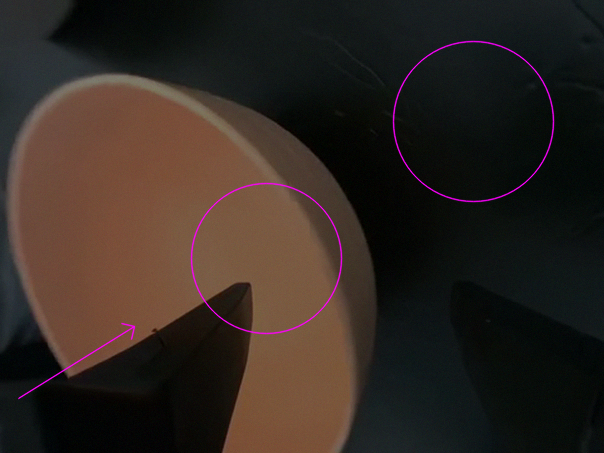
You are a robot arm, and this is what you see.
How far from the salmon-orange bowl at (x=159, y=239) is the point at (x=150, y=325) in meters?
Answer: Going straight from the point at (x=150, y=325) to the salmon-orange bowl at (x=159, y=239) covers 0.041 metres.
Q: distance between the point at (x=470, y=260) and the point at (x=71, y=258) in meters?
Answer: A string stretched from the point at (x=470, y=260) to the point at (x=71, y=258) would measure 0.168 metres.
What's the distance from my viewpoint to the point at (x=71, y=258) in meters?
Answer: The point at (x=71, y=258) appears at a camera distance of 0.177 metres.
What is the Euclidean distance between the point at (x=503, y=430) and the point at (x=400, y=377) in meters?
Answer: The direct distance between the point at (x=503, y=430) and the point at (x=400, y=377) works out to 0.119 metres.
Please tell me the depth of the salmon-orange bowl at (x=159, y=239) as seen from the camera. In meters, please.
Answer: Measured from the camera, the salmon-orange bowl at (x=159, y=239) is 0.194 metres away.
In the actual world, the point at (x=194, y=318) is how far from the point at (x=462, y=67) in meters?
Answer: The estimated distance from the point at (x=462, y=67) to the point at (x=194, y=318) is 0.122 metres.
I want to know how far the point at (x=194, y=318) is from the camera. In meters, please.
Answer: The depth of the point at (x=194, y=318) is 0.081 metres.
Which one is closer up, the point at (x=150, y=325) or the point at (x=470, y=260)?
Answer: Comparing the point at (x=150, y=325) with the point at (x=470, y=260), the nearer to the camera is the point at (x=470, y=260).
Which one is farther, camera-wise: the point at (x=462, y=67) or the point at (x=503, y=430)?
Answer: When the point at (x=462, y=67) and the point at (x=503, y=430) are compared by camera distance, the farther is the point at (x=462, y=67).
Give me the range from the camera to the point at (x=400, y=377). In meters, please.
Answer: The camera is separated from the point at (x=400, y=377) by 0.195 metres.
